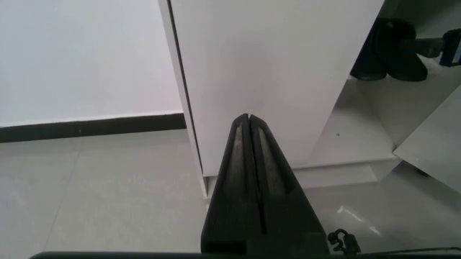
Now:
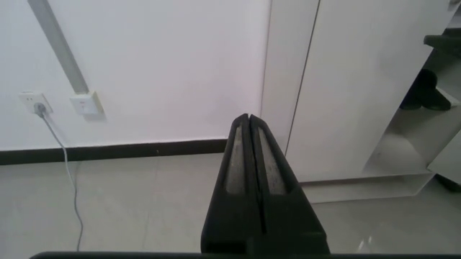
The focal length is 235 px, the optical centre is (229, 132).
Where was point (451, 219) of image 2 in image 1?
[421, 210]
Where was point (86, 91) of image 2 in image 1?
out of view
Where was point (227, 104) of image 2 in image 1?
[146, 73]
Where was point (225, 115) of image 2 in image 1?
[148, 87]
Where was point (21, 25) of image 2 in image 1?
out of view
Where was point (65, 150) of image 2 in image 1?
out of view
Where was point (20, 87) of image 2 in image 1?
out of view
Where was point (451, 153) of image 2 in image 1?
[423, 137]
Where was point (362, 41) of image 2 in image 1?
out of view
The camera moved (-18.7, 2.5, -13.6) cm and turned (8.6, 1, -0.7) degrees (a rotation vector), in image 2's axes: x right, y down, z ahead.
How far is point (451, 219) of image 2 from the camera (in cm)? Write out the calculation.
Match in image 1: (421, 210)
Lens distortion: small
With the camera's turn undone = (421, 210) rotated by (-8.6, -1, 0.7) degrees = (425, 253)
Parallax in y = 253 − 219 = 34 px
Pixels from centre = 253 − 132 = 121 px
Depth = (focal length × move down − pixels from centre × move ahead) / parallax = (235 × 2.5 − 121 × (-13.6)) / 34 = (587.5 − (-1645.6)) / 34 = 2233.1 / 34 = 65.7 cm
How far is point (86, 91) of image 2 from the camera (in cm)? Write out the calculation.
Match in image 1: out of view, so can't triangulate
Depth ≈ 59.7 cm
